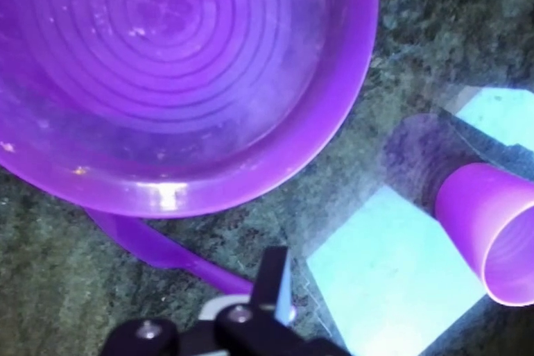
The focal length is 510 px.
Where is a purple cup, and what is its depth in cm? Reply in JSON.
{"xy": [471, 205], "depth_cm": 32.2}
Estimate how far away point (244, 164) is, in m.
0.247
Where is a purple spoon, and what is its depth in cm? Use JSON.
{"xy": [166, 249], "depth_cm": 32.4}
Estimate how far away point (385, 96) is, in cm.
32.4
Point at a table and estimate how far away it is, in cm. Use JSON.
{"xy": [55, 267], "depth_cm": 31.1}
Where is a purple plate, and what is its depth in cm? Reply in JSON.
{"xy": [159, 100], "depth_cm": 23.9}
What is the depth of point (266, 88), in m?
0.246
